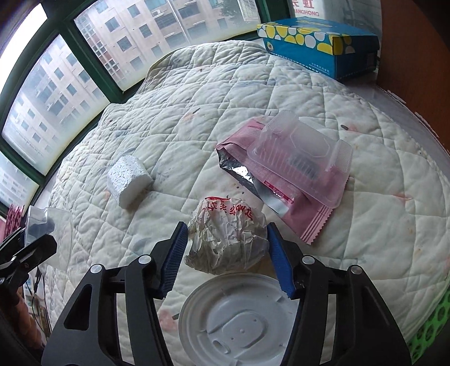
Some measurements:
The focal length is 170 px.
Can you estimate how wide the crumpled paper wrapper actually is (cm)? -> approx. 5.1 cm
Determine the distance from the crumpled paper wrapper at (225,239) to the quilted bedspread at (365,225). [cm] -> approx. 11.5 cm
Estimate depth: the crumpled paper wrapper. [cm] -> approx. 9.7 cm
